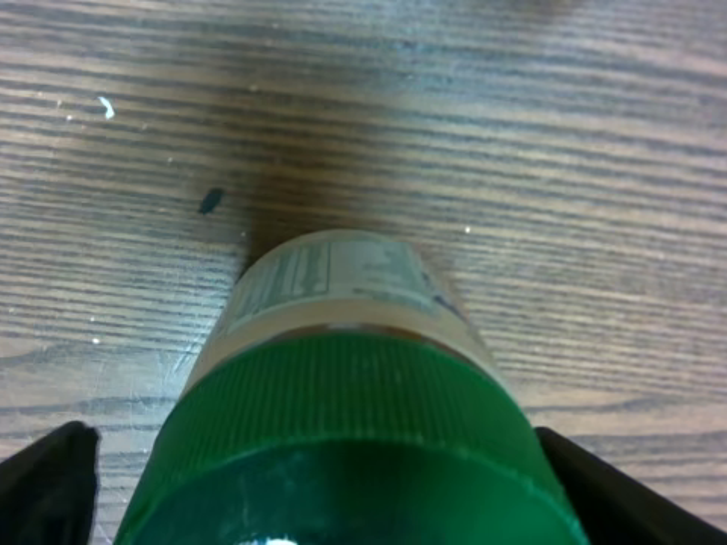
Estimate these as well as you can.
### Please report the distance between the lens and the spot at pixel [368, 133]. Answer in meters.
0.124 meters

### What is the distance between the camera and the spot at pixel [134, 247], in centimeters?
13.1 centimeters

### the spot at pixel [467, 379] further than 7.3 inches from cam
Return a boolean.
false

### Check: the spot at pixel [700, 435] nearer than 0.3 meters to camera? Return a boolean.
true

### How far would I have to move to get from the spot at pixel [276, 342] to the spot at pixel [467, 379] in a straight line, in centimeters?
3.0 centimeters

